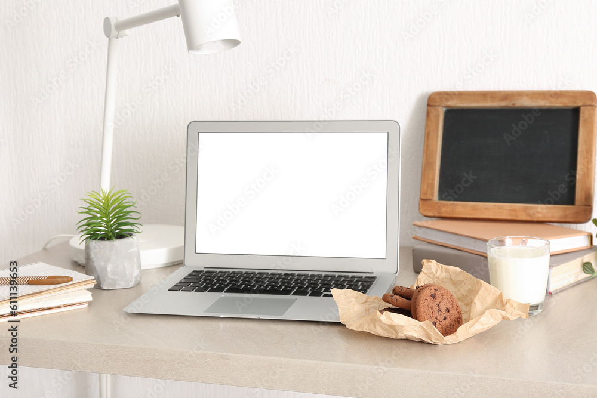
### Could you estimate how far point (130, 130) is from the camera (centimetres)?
Looks like 147 centimetres.

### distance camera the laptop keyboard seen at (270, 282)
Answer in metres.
The laptop keyboard seen at (270, 282) sits about 1.12 metres away.

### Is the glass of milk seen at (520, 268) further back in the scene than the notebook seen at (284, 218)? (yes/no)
No.

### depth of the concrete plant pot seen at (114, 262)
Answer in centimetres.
Around 111 centimetres.

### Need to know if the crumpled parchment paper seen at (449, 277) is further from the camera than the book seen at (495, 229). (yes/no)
No.

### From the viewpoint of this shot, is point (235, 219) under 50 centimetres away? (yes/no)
No.

